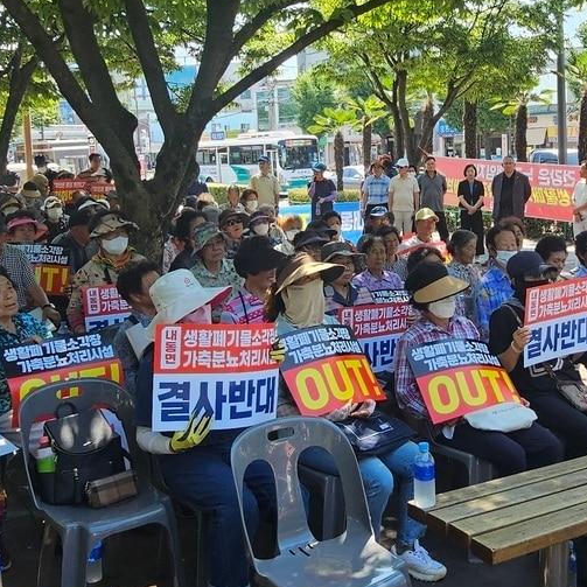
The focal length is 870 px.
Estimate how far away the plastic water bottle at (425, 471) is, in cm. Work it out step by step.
Endpoints: (425, 442), (423, 509)
Actual size ≈ 28.1 cm
Size in the image = √((425 - 423)² + (509 - 442)²) = 67 px
Distance from the camera = focal length × actual size / size in the image = 870 × 28.1 / 67 = 364.9 cm
